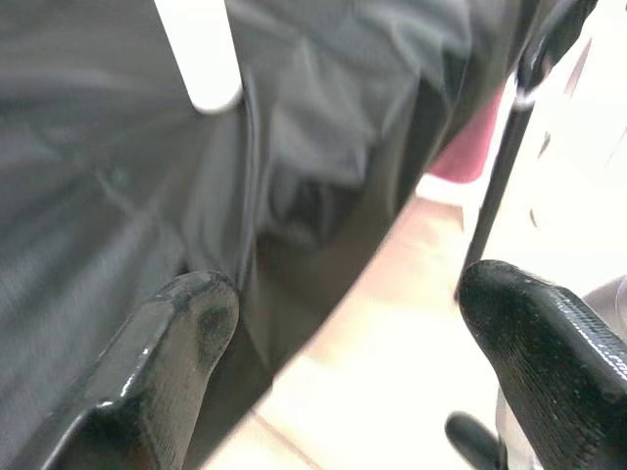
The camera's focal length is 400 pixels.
Is it the surface at (550, 188) or the surface at (119, 168) that's farther from the camera?
Options: the surface at (550, 188) | the surface at (119, 168)
the surface at (550, 188)
Is it the surface at (243, 126) or the surface at (571, 405) that's farther from the camera?
Options: the surface at (243, 126) | the surface at (571, 405)
the surface at (243, 126)
Is it the surface at (182, 419) or the surface at (388, 438) that's farther from the camera?
Options: the surface at (182, 419) | the surface at (388, 438)
the surface at (388, 438)
